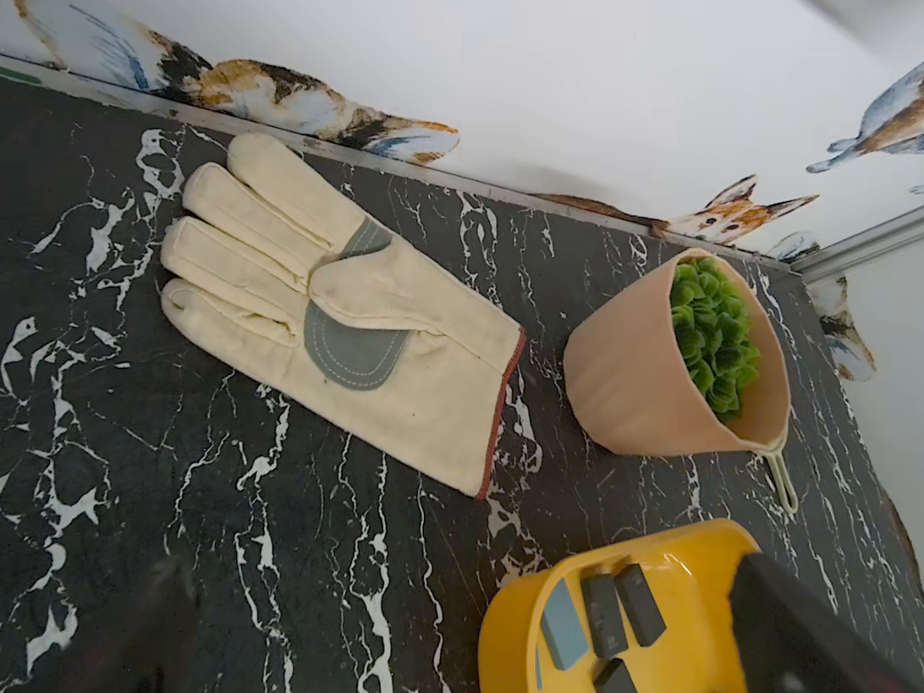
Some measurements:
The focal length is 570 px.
**Question:** What forward advance puts the fingertips level with the peach plant pot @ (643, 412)? [inches] Just the number.
**Answer:** 9.2

**Question:** Which is more near to the fingers, the dark grey rectangular rubber eraser @ (615, 687) or the cream work glove?
**Answer:** cream work glove

**Question:** Horizontal alignment with the peach plant pot requires moving which way, left or right?
**Answer:** right

**Question:** Is moving up or moving down in the wrist cam view what aims the gripper at the blue eraser @ (558, 641)?
**Answer:** down

**Question:** What side-to-side motion aligns the claw with the blue eraser @ (558, 641)? [inches]
**Answer:** right by 2.2

